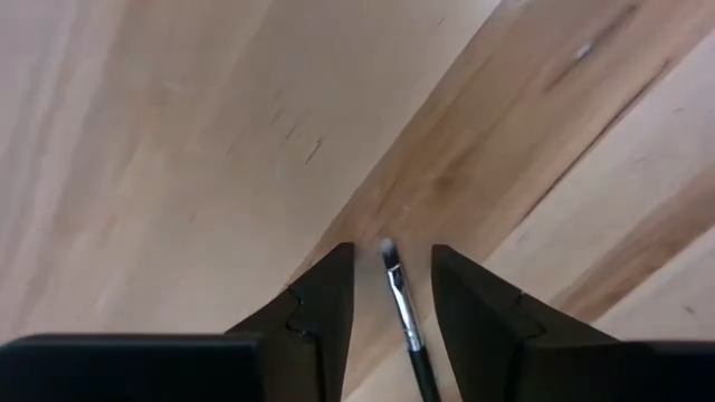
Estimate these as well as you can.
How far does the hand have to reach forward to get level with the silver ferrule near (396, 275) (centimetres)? 0.5 cm
